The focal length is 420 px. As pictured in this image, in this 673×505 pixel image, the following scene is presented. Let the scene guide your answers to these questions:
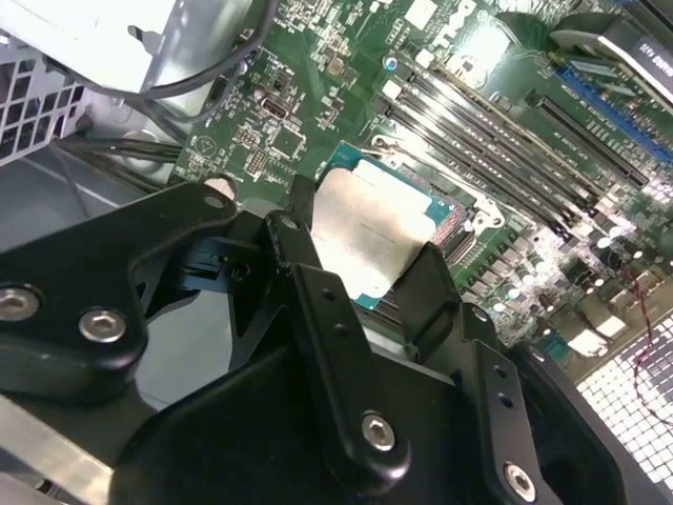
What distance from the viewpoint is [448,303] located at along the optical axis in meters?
0.124

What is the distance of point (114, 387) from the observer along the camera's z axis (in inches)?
2.35

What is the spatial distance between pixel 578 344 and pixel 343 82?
0.235m

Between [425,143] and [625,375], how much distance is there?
200 mm

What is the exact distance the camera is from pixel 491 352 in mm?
99

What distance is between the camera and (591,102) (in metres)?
0.231

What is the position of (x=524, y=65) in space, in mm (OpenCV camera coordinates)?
(103, -101, 225)

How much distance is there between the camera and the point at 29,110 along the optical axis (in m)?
0.198

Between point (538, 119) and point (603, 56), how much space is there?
0.069m

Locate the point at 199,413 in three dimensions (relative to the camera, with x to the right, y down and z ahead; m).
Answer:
(-0.020, 0.024, 0.061)

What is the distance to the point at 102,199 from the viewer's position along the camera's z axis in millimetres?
258

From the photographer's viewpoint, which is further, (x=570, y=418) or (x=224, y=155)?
(x=224, y=155)

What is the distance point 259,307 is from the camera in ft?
0.342

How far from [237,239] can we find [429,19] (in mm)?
177

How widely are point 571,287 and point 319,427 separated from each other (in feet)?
0.951

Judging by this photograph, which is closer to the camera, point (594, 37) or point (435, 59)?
point (594, 37)

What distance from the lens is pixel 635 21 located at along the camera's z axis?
212mm

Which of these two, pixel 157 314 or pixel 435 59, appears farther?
pixel 435 59

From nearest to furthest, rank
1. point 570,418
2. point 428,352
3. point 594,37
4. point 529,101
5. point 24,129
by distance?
point 570,418, point 428,352, point 594,37, point 24,129, point 529,101

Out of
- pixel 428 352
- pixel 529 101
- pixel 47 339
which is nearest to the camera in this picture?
pixel 47 339

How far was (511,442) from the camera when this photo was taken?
0.243 feet

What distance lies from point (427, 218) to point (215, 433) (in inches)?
3.97

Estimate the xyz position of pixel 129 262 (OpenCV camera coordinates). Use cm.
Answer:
(-3.7, 0.2, 7.5)
